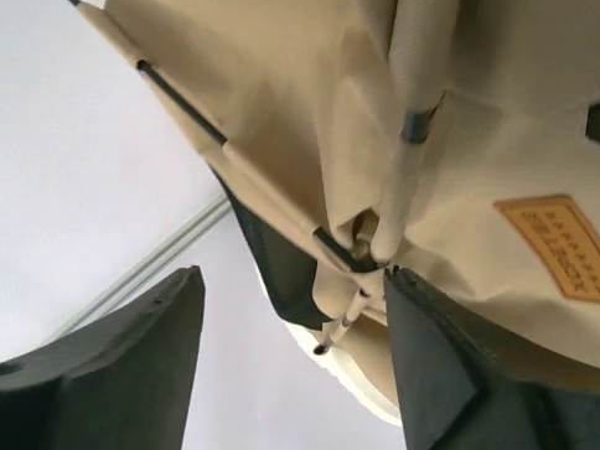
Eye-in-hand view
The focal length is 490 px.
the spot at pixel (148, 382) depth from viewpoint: 0.092 metres
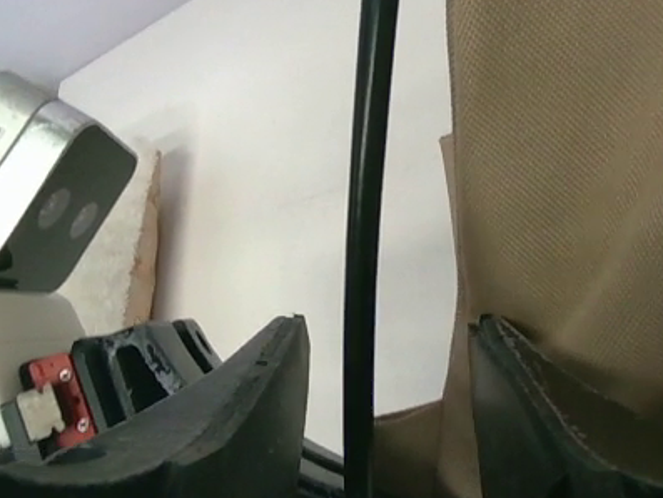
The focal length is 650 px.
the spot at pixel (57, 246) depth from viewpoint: 0.159 metres
